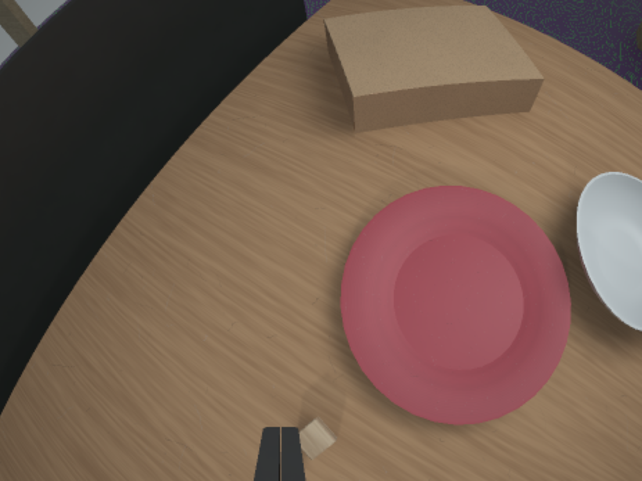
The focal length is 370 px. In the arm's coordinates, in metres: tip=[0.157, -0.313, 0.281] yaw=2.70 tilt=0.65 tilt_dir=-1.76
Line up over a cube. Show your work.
Cube: pixel (316, 438)
Spot straight below the gripper: (325, 409)
Gap right in the picture ≈ -0.005 m
Gap up in the picture ≈ -0.024 m
Picture right, in the arm's axes = (cos(yaw), sin(yaw)) = (cos(2.70), sin(2.70)) = (-0.904, 0.427)
Picture up, in the arm's axes = (-sin(yaw), cos(yaw)) = (-0.427, -0.904)
Move = gap right * picture right + gap up * picture up = -0.005 * (-0.904, 0.427) + (-0.024) * (-0.427, -0.904) = (0.015, 0.020) m
Goal = tip + move = (0.157, -0.313) + (0.015, 0.020) = (0.172, -0.293) m
Distance to move = sqrt(0.015^2 + 0.020^2) = 0.025 m
Already lined up (within 0.02 m)? 0.025 >= 0.02, so no
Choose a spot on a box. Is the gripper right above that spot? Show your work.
Box: pixel (429, 65)
Spot straight below the gripper: (325, 409)
Gap right in the picture ≈ 0.141 m
Gap up in the picture ≈ 0.344 m
Picture right, in the arm's axes = (cos(yaw), sin(yaw)) = (cos(2.70), sin(2.70)) = (-0.904, 0.427)
Picture up, in the arm's axes = (-sin(yaw), cos(yaw)) = (-0.427, -0.904)
Move = gap right * picture right + gap up * picture up = 0.141 * (-0.904, 0.427) + 0.344 * (-0.427, -0.904) = (-0.274, -0.251) m
Goal = tip + move = (0.157, -0.313) + (-0.274, -0.251) = (-0.117, -0.564) m
Distance to move = sqrt((-0.274)^2 + (-0.251)^2) = 0.372 m
Lined up (within 0.02 m)? 0.372 >= 0.02, so no
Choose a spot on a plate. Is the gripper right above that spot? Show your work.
Plate: pixel (455, 304)
Spot straight below the gripper: (325, 409)
Gap right in the picture ≈ 0.127 m
Gap up in the picture ≈ 0.090 m
Picture right, in the arm's axes = (cos(yaw), sin(yaw)) = (cos(2.70), sin(2.70)) = (-0.904, 0.427)
Picture up, in the arm's axes = (-sin(yaw), cos(yaw)) = (-0.427, -0.904)
Move = gap right * picture right + gap up * picture up = 0.127 * (-0.904, 0.427) + 0.090 * (-0.427, -0.904) = (-0.153, -0.027) m
Goal = tip + move = (0.157, -0.313) + (-0.153, -0.027) = (0.004, -0.340) m
Distance to move = sqrt((-0.153)^2 + (-0.027)^2) = 0.155 m
Lined up (within 0.02 m)? 0.155 >= 0.02, so no
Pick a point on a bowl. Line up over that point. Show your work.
Bowl: pixel (613, 243)
Spot straight below the gripper: (325, 409)
Gap right in the picture ≈ 0.341 m
Gap up in the picture ≈ 0.139 m
Picture right, in the arm's axes = (cos(yaw), sin(yaw)) = (cos(2.70), sin(2.70)) = (-0.904, 0.427)
Picture up, in the arm's axes = (-sin(yaw), cos(yaw)) = (-0.427, -0.904)
Move = gap right * picture right + gap up * picture up = 0.341 * (-0.904, 0.427) + 0.139 * (-0.427, -0.904) = (-0.368, 0.020) m
Goal = tip + move = (0.157, -0.313) + (-0.368, 0.020) = (-0.211, -0.293) m
Distance to move = sqrt((-0.368)^2 + 0.020^2) = 0.369 m
Already lined up (within 0.02 m)? 0.369 >= 0.02, so no
